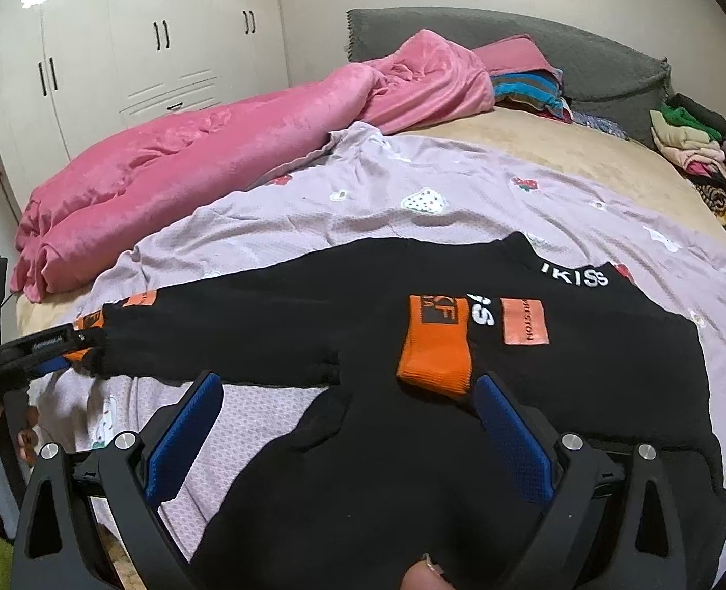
true distance the bed seen at (555, 143) to pixel (126, 71):
2.172 metres.
camera proximity pixel (415, 31) vs the crumpled pink fleece blanket seen at (198, 152):
The crumpled pink fleece blanket seen at (198, 152).
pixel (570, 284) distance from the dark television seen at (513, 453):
Not in view.
